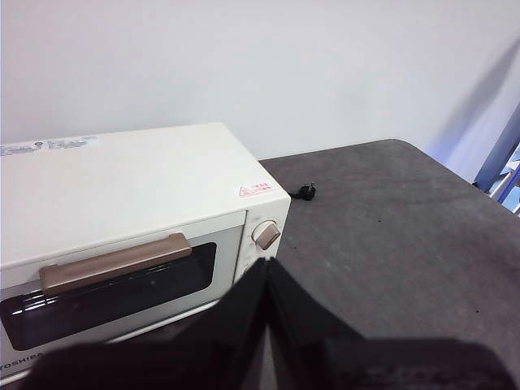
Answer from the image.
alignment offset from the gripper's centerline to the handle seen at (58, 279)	Left: 18.4 centimetres and down: 11.3 centimetres.
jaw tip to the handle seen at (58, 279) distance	27.8 centimetres.
